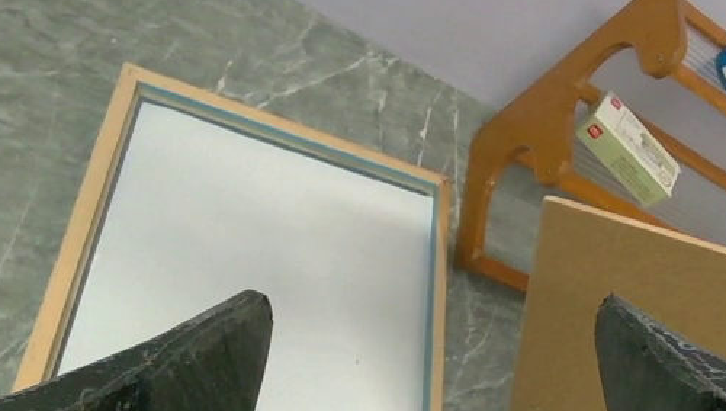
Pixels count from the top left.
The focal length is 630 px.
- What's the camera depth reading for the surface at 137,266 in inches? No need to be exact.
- 21 in
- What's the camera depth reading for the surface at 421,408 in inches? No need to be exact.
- 23 in
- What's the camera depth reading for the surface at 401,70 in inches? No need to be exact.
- 30 in
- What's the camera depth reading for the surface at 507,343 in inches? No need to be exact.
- 26 in
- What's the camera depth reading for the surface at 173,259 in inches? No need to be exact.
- 22 in
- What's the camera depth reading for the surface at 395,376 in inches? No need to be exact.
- 23 in
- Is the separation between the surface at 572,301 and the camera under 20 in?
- Yes
